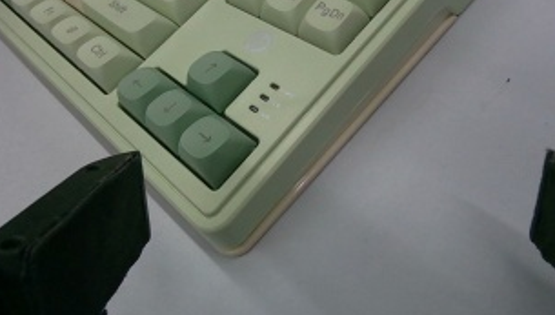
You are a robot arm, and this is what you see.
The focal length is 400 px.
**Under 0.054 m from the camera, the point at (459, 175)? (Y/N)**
N

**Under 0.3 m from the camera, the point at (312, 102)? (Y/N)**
Y

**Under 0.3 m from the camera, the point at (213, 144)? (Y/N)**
Y

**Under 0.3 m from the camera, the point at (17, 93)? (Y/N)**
Y

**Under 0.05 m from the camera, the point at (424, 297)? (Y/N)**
N

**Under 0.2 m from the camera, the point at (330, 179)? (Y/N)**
Y

